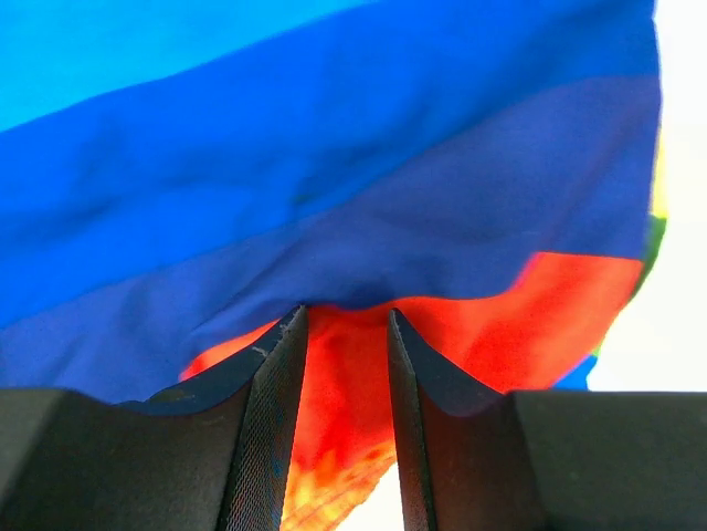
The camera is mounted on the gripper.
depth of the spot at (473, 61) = 5.5in
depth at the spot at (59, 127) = 5.6in
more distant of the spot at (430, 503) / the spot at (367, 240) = The spot at (367, 240)
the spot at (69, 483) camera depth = 1.5in
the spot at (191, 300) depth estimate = 6.2in
